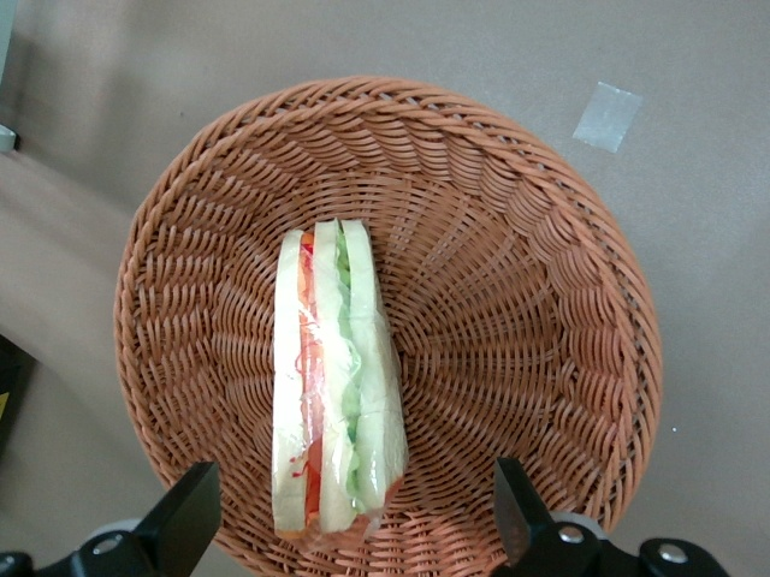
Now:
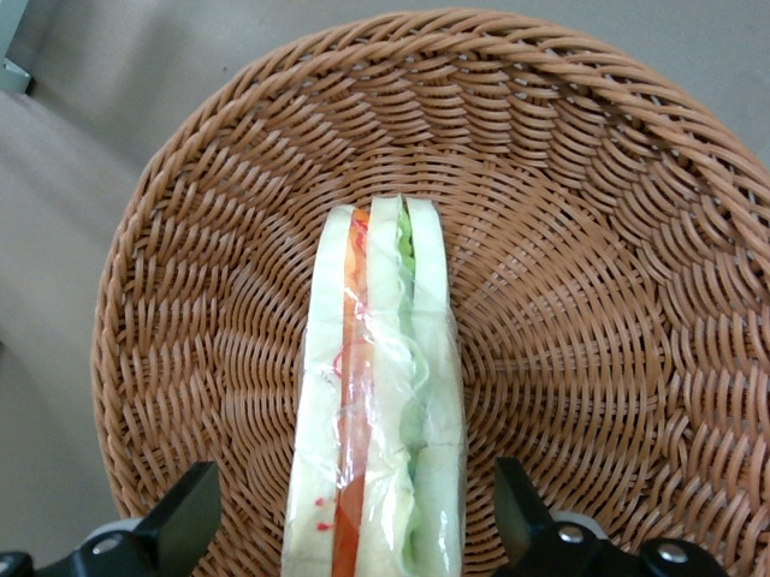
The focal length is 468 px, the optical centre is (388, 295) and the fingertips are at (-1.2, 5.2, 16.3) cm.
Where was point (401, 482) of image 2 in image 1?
[344, 440]
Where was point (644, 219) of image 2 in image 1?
[524, 219]
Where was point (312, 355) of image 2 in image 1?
[278, 358]
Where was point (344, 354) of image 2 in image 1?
[302, 355]
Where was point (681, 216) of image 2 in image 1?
[545, 218]
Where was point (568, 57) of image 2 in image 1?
[445, 109]
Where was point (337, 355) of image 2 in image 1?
[297, 356]
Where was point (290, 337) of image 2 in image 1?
[270, 334]
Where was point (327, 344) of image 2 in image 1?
[290, 349]
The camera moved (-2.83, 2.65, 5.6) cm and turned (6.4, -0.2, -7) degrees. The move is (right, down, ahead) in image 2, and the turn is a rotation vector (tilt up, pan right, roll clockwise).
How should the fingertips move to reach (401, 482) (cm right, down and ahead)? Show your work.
Same point in image 1: (344, 440)
Lens distortion: small
With the camera's turn undone = (344, 440) rotated by (-6.4, 0.2, 7) degrees = (323, 493)
Parallax in x = 323 - 401 = -78 px
Pixels from centre = 323 - 388 = -65 px
Depth = (focal length * move right - pixels from centre * move ahead) / parallax = (468 * (-2.83) - (-65) * 5.6) / (-78) = (-1324.44 - (-364)) / (-78) = -960.44 / (-78) = 12.3 cm
Right of the camera = (x - centre x) * depth / focal length = (401 - 388) * 12.3 / 468 = 0.3 cm
Down from the camera = (y - centre y) * depth / focal length = (482 - 295) * 12.3 / 468 = 4.9 cm
From the fingertips = (right, down, depth) - fingertips = (0.3, 4.9, 12.3) - (-1.2, 5.2, 16.3) = (1.5, -0.3, -4.0) cm
Between the fingers? maybe
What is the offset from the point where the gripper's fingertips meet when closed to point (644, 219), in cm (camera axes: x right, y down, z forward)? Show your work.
Same point in image 1: (524, 219)
Lens distortion: small
With the camera's turn undone = (524, 219) rotated by (-6.4, 0.2, 7) degrees = (529, 289)
Parallax in x = 529 - 644 = -115 px
Pixels from centre = 529 - 388 = 141 px
Depth = (focal length * move right - pixels from centre * move ahead) / parallax = (468 * (-2.83) - 141 * 5.6) / (-115) = (-1324.44 - 789.6) / (-115) = -2114.04 / (-115) = 18.4 cm
Right of the camera = (x - centre x) * depth / focal length = (644 - 388) * 18.4 / 468 = 10.1 cm
Down from the camera = (y - centre y) * depth / focal length = (219 - 295) * 18.4 / 468 = -3.0 cm
From the fingertips = (right, down, depth) - fingertips = (10.1, -3.0, 18.4) - (-1.2, 5.2, 16.3) = (11.3, -8.2, 2.1) cm
Between the fingers? no
